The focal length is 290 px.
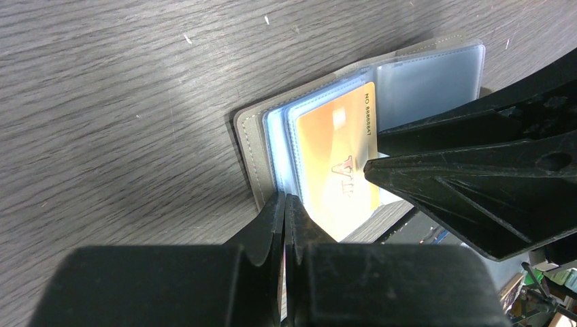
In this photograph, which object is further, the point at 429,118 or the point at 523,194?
the point at 429,118

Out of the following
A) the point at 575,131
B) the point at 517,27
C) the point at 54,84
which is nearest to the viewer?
the point at 54,84

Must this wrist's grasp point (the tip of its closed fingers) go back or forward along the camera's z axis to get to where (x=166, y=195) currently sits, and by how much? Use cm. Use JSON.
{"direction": "back", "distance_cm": 3.0}

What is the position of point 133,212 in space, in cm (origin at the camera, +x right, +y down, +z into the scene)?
(-6.0, 1.9, 11.3)

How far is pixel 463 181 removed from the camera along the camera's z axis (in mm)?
140

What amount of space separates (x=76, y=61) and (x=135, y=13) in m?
0.024

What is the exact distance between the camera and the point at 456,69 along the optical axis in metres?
0.158

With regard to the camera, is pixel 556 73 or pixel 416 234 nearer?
pixel 556 73

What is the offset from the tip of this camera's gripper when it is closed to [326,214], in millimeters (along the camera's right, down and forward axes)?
(25, 10, 16)

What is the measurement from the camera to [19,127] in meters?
0.086

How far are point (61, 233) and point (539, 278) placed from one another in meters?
0.919

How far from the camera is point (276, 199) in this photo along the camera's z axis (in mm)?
132

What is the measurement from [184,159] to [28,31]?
6.0 cm

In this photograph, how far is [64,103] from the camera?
3.57 inches

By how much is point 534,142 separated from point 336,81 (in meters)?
0.087

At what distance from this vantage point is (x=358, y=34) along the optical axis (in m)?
0.154

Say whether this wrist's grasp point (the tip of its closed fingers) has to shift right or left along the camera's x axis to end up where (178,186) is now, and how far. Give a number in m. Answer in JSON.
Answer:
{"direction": "left", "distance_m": 0.042}

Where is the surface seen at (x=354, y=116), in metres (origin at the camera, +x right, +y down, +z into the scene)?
(0.034, -0.025, 0.152)

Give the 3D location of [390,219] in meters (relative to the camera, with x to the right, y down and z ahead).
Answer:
(0.082, 0.044, 0.235)

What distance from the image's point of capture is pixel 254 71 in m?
0.125

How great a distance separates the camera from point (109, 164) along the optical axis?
10.4 cm

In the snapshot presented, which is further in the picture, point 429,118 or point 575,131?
point 429,118

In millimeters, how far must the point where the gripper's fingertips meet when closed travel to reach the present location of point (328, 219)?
34

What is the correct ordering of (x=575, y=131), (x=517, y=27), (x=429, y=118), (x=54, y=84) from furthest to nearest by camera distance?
1. (x=517, y=27)
2. (x=429, y=118)
3. (x=575, y=131)
4. (x=54, y=84)

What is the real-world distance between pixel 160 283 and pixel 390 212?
0.729ft

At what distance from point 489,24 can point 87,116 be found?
0.919 ft

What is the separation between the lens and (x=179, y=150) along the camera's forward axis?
117 mm
